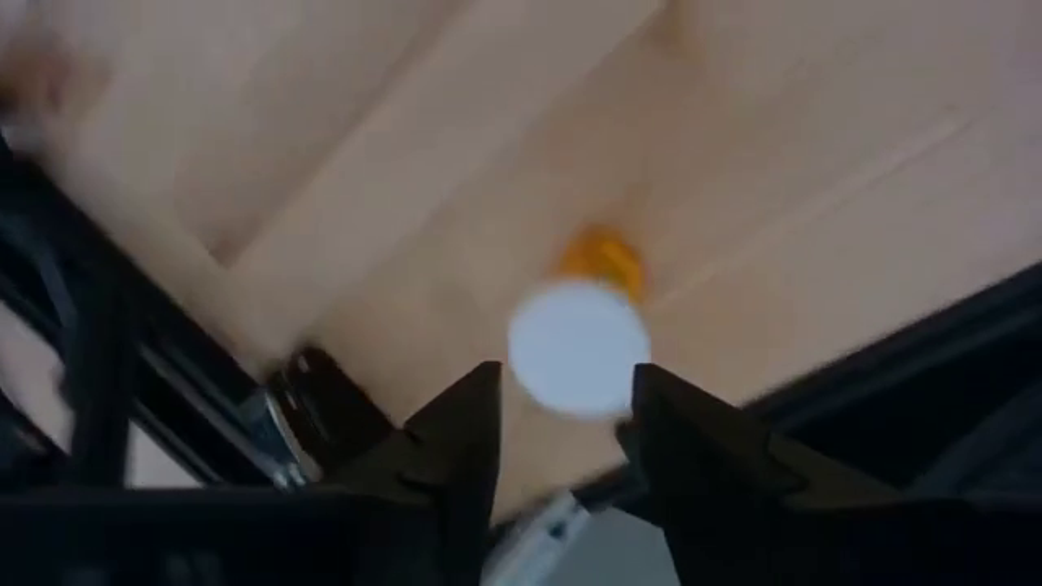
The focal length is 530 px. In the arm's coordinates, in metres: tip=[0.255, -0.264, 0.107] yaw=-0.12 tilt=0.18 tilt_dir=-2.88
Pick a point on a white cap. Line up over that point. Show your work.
White cap: at (578, 345)
Where the gripper would land: (592, 274)
Offset right in the picture ≈ -0.003 m
Offset up in the picture ≈ -0.025 m
Picture right, in the arm's axes = (cos(yaw), sin(yaw)) = (cos(-0.12), sin(-0.12)) = (0.993, -0.120)
Picture up, in the arm's axes = (-sin(yaw), cos(yaw)) = (0.120, 0.993)
Move = offset right * picture right + offset up * picture up = -0.003 * (0.993, -0.120) + (-0.025) * (0.120, 0.993) = (-0.006, -0.024) m
New position = tip + move = (0.255, -0.264) + (-0.006, -0.024) = (0.249, -0.288) m
Length of the move = sqrt((-0.006)^2 + (-0.024)^2) = 0.025 m
Lined up before moving (within 0.02 m)? 0.025 >= 0.02, so no
